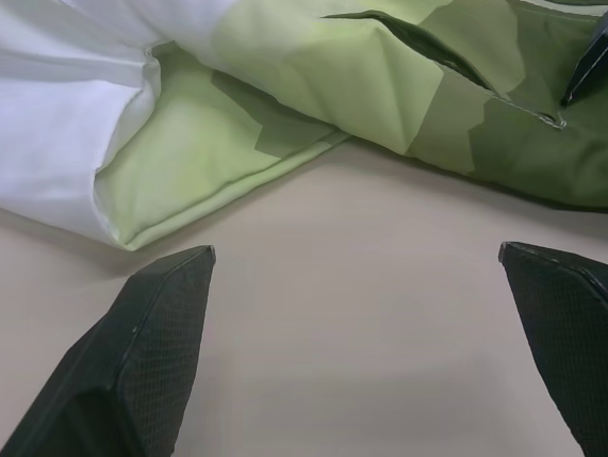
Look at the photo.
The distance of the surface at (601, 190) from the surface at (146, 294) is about 14.8 cm.
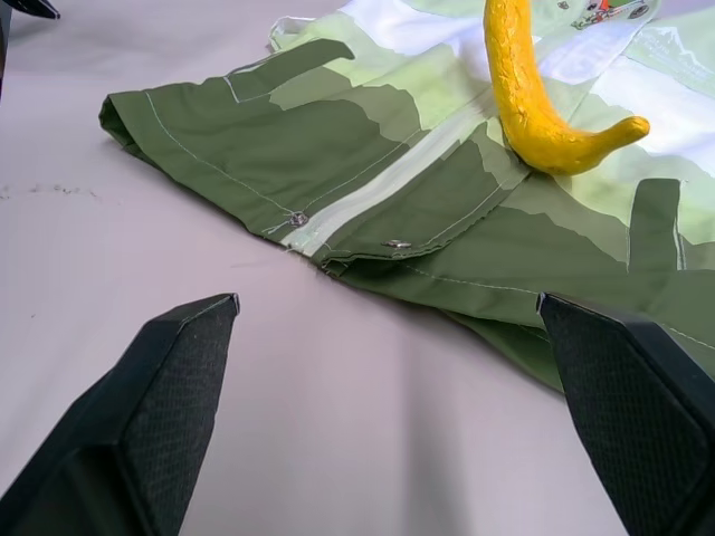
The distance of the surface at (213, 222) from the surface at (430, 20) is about 25.0 cm.
